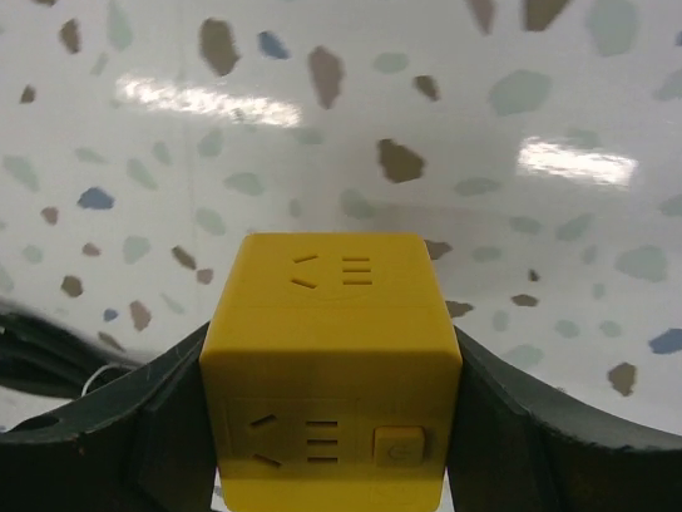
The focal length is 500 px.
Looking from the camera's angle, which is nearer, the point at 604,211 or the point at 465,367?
the point at 465,367

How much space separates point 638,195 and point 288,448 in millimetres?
146

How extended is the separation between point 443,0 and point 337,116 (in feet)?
0.17

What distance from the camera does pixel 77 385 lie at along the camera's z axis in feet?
0.92

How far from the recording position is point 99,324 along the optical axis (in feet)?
0.88

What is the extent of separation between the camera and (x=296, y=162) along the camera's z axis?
7.68 inches

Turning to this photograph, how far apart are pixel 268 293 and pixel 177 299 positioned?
13.7 cm

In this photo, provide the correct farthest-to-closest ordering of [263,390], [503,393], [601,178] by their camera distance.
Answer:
[601,178] → [263,390] → [503,393]

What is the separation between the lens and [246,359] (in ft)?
0.35

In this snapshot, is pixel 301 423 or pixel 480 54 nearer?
pixel 301 423

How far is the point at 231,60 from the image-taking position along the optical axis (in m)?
0.18

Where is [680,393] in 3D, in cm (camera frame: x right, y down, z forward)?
(14.7, 5.9, 21.0)

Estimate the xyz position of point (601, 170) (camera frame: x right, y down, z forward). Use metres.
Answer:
(0.090, -0.030, 0.171)

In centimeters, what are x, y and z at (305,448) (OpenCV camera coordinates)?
(-0.8, 4.6, 11.5)

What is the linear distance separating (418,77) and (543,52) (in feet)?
0.13

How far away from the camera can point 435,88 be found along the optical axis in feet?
0.56

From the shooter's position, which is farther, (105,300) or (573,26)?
(105,300)

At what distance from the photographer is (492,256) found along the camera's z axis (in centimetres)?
19.7

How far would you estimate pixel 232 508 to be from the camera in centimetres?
12.6

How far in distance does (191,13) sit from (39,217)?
13.2 centimetres

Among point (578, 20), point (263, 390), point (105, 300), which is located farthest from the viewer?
point (105, 300)

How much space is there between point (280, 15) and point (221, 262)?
0.358 feet

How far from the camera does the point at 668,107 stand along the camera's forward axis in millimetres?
157
